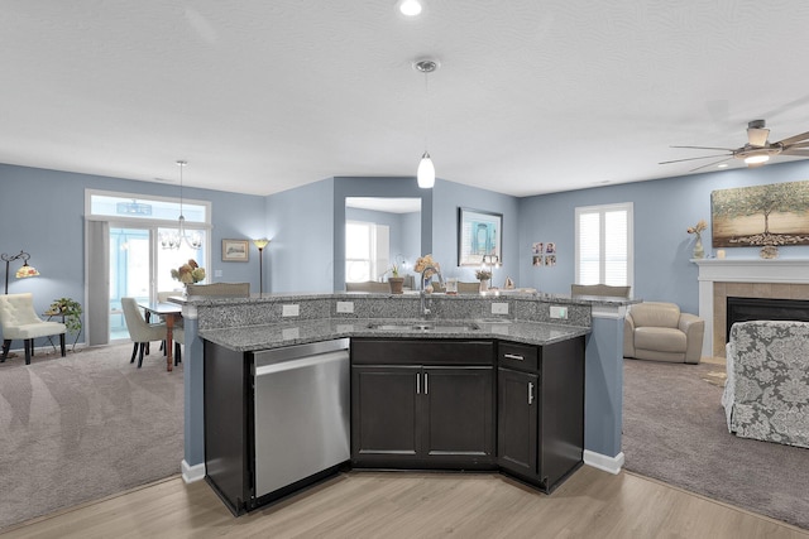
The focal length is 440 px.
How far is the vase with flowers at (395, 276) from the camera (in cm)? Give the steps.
Edges: (396, 261), (396, 294)
Actual size ≈ 25.3 cm
Size in pixels = 294 - 261 = 33 px
Depth = focal length * actual size / size in pixels = 440 * 25.3 / 33 = 337.3 cm
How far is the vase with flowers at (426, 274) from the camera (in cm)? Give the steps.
Edges: (430, 254), (440, 288)
Actual size ≈ 27.0 cm
Size in pixels = sqrt((440 - 430)^2 + (288 - 254)^2) = 35 px
Depth = focal length * actual size / size in pixels = 440 * 27.0 / 35 = 339.4 cm
